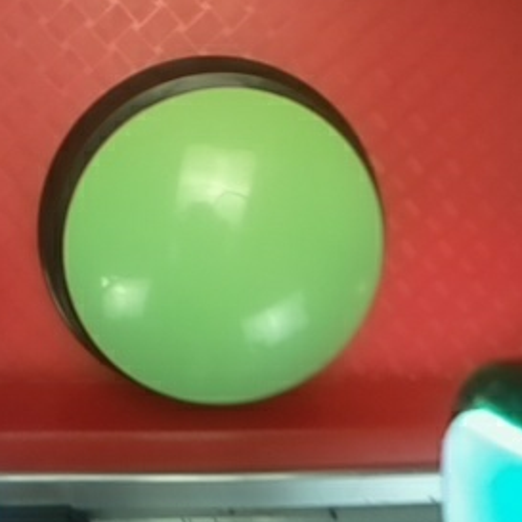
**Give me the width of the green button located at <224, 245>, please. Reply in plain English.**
I'd put it at 2.8 in.

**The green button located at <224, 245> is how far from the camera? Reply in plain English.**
Close to 5.5 in.

